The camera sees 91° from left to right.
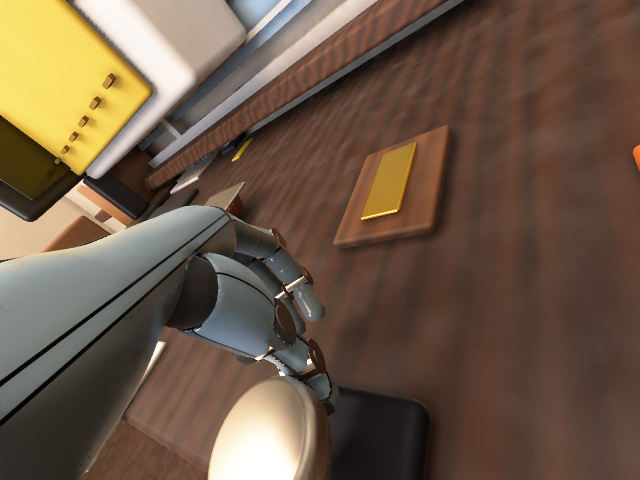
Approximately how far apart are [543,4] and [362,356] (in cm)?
47.0

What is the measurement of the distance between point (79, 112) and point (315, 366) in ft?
2.972

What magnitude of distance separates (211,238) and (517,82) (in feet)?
1.119

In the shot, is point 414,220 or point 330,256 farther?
point 330,256

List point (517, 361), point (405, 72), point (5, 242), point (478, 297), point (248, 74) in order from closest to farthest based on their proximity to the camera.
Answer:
point (517, 361), point (478, 297), point (405, 72), point (248, 74), point (5, 242)

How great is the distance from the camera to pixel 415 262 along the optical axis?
0.240 metres

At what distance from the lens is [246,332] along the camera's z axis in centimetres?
11.6

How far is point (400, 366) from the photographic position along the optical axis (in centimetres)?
19.4

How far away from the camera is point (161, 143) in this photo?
122.7cm

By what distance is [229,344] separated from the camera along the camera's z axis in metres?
0.116

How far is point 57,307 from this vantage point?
0.185 ft

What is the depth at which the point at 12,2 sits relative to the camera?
569 mm

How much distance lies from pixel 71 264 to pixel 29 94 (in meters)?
1.018

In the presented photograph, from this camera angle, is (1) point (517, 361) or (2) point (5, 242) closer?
(1) point (517, 361)

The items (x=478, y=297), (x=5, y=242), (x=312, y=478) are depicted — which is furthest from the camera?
(x=5, y=242)

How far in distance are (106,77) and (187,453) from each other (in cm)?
70.7

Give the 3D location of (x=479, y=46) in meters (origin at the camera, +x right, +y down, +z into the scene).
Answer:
(0.210, -0.254, 0.414)

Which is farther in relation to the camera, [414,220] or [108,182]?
[108,182]

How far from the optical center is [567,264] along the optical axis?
0.173 metres

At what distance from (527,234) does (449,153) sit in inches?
5.16

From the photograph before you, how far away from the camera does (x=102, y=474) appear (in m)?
1.614

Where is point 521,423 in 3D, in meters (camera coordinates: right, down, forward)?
(0.091, 0.083, 0.142)

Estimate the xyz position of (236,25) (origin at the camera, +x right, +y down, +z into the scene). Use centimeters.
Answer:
(-18.6, -47.8, 70.2)
